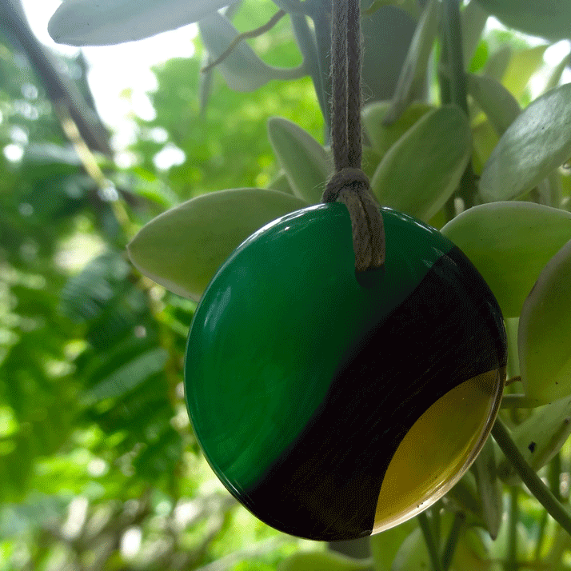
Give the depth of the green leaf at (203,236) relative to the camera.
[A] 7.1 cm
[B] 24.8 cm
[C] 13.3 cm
C
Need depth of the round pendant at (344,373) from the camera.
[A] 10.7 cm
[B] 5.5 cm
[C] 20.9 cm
A
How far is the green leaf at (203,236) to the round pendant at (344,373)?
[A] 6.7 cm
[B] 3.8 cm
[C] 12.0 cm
B
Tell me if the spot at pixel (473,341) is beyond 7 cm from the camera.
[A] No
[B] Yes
B
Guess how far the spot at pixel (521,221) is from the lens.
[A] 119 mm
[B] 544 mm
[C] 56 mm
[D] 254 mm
A
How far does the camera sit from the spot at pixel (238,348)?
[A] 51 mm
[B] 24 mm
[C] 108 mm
C
